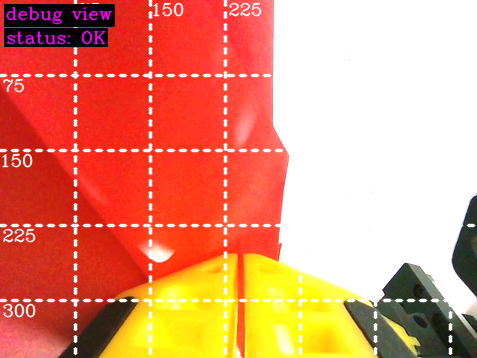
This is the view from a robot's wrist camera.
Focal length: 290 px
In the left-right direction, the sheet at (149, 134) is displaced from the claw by 1.8cm to the left.
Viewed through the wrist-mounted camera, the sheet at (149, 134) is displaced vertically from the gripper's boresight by 5.1cm up.
